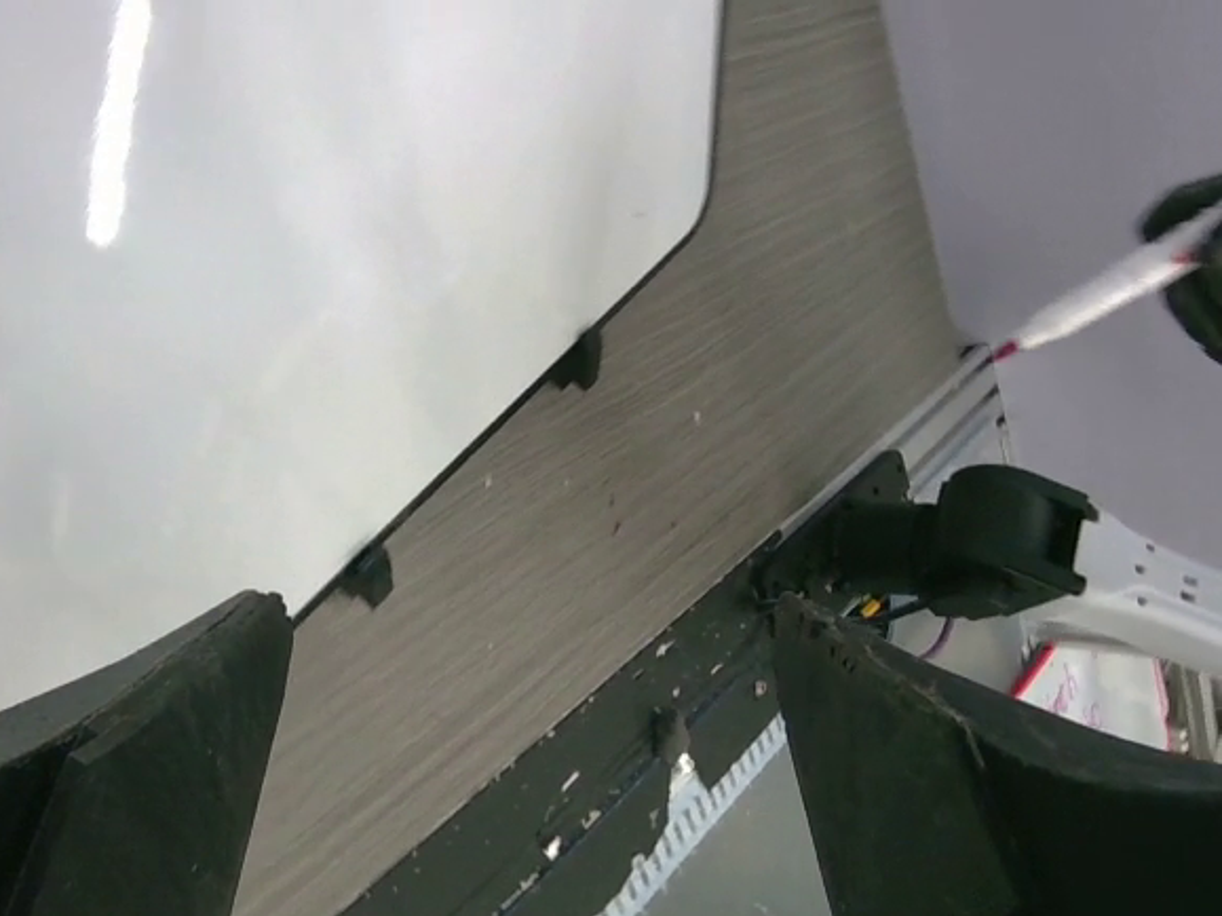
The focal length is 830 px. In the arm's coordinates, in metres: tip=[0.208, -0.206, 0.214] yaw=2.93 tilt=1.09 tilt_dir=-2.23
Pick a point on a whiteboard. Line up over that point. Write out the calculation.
Whiteboard: at (220, 262)
Going straight down, the gripper lands at: (227, 584)
Offset right in the image ≈ -0.023 m
Offset up in the image ≈ 0.087 m
Image right, in the arm's axes = (cos(yaw), sin(yaw)) = (cos(2.93), sin(2.93)) = (-0.978, 0.210)
Image up, in the arm's axes = (-sin(yaw), cos(yaw)) = (-0.210, -0.978)
Move = offset right * image right + offset up * image up = -0.023 * (-0.978, 0.210) + 0.087 * (-0.210, -0.978) = (0.004, -0.090) m
New position = tip + move = (0.208, -0.206) + (0.004, -0.090) = (0.212, -0.296) m
Distance to move = sqrt(0.004^2 + (-0.090)^2) = 0.090 m
Lined up to begin with (within 0.02 m)? 0.090 >= 0.02, so no
